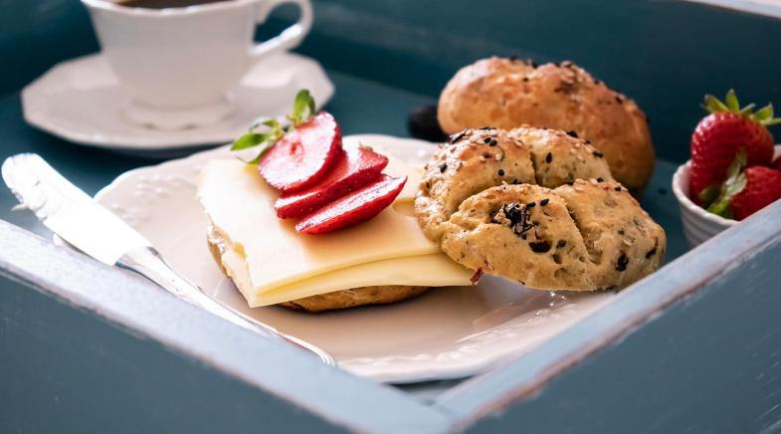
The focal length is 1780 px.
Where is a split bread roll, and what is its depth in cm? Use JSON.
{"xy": [536, 212], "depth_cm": 65.1}
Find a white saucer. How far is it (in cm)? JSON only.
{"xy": [102, 104], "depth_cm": 90.0}
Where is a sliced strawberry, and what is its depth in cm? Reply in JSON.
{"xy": [334, 182], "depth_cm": 68.6}
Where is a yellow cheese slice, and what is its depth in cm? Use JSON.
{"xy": [315, 253], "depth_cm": 65.0}
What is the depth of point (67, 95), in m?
0.901
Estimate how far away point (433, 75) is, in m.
0.903
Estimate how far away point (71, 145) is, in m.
0.853
